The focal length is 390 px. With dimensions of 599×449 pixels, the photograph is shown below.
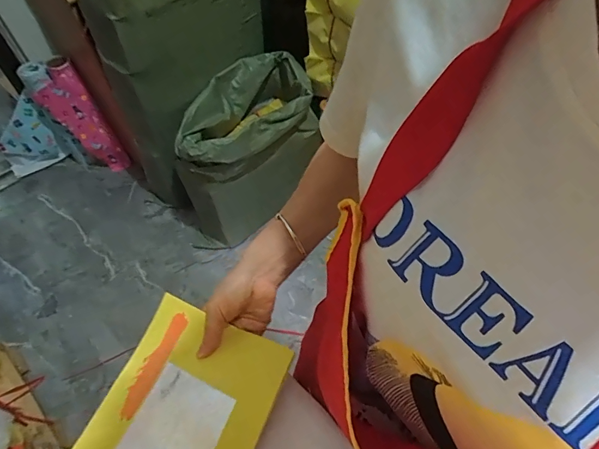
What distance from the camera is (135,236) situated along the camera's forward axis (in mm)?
1647

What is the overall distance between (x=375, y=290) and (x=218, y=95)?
1324mm

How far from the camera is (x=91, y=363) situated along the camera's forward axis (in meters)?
1.310

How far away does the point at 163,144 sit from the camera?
1.525m

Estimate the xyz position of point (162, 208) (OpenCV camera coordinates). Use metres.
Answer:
(-0.610, -0.071, 1.725)

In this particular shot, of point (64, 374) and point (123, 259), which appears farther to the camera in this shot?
point (123, 259)

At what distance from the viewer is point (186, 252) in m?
1.585

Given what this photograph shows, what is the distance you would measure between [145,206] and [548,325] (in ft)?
5.859

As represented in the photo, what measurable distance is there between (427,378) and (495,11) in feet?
0.549

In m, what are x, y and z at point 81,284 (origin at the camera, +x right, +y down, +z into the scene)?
(-0.847, 0.232, 1.511)

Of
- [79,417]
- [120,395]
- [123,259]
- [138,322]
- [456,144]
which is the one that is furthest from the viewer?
[123,259]

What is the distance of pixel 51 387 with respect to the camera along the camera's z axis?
1.257 metres

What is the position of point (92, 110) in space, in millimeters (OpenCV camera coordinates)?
(-881, -483, 1656)

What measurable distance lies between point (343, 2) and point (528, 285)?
3.855 feet

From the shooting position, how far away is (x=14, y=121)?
172.8cm

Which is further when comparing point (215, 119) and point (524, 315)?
point (215, 119)

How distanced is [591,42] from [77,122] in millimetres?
1871

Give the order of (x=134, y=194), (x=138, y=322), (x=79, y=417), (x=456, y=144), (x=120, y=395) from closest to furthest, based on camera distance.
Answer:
1. (x=456, y=144)
2. (x=120, y=395)
3. (x=79, y=417)
4. (x=138, y=322)
5. (x=134, y=194)

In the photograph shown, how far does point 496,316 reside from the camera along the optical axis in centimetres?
16.1

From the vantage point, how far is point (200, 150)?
1175 mm

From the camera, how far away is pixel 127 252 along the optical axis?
159.5cm

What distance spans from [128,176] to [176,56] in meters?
0.740

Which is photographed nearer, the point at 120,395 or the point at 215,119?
the point at 120,395
